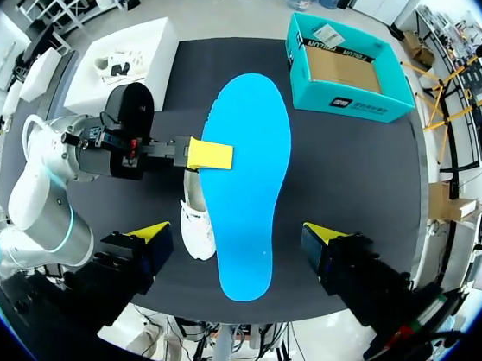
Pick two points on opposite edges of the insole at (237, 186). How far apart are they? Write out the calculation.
Physical size ≈ 7.3 cm
Endpoints: (201, 184), (279, 189)
Size in the image = √((279 - 201)² + (189 - 184)²) = 78 px
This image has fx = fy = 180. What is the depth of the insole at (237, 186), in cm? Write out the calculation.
Distance from the camera = focal length · physical size / size in the image = 180 · 7.3 / 78 = 16.8 cm
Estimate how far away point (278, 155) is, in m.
0.169
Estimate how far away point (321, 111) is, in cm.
50.6
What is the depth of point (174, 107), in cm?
51.9
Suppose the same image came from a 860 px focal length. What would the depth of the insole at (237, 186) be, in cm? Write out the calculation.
Distance from the camera = focal length · physical size / size in the image = 860 · 7.3 / 78 = 80.5 cm
